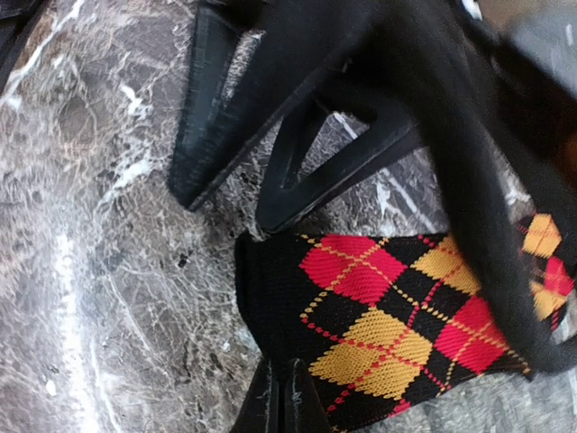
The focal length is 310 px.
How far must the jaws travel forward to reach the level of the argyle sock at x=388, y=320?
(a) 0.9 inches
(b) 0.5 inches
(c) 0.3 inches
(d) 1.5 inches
a

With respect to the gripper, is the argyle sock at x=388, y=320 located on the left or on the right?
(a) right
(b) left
a

